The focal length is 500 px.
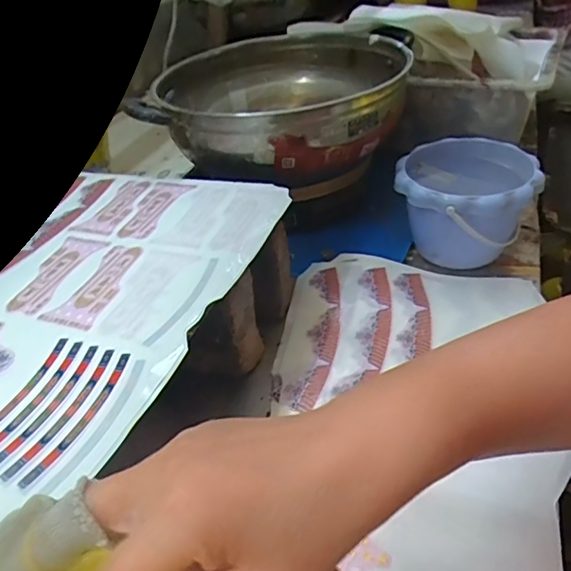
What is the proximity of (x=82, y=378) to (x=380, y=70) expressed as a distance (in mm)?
569

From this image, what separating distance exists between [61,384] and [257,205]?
25.0 centimetres

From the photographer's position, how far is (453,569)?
0.354 meters

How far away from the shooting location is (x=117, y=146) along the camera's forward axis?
889 mm

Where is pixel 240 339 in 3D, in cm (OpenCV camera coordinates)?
(-4.3, 5.1, 47.5)

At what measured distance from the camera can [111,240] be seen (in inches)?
19.56

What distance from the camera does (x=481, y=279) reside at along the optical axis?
1.958ft

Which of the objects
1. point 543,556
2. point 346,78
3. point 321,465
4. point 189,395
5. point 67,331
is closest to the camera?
point 321,465

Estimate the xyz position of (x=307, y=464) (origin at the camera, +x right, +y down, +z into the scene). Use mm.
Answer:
(9, 71, 198)

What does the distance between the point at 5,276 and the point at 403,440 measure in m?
0.414

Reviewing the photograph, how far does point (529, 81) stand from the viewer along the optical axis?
72.2 cm

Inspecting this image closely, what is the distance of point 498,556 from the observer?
35.7 cm

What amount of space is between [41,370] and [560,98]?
244.3cm

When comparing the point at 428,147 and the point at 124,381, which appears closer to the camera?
the point at 124,381

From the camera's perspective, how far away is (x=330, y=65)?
778 millimetres

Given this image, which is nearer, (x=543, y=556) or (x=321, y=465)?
(x=321, y=465)

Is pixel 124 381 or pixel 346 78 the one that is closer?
pixel 124 381

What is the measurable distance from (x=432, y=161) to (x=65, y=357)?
46.9 cm

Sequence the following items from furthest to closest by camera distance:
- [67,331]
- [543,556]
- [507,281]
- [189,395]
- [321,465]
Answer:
[507,281], [189,395], [67,331], [543,556], [321,465]

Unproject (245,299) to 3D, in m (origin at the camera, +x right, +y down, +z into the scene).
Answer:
(-0.038, 0.013, 0.468)

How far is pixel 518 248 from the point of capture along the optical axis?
643mm

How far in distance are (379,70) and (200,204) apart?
352 millimetres

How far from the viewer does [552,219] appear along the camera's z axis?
4.339 feet
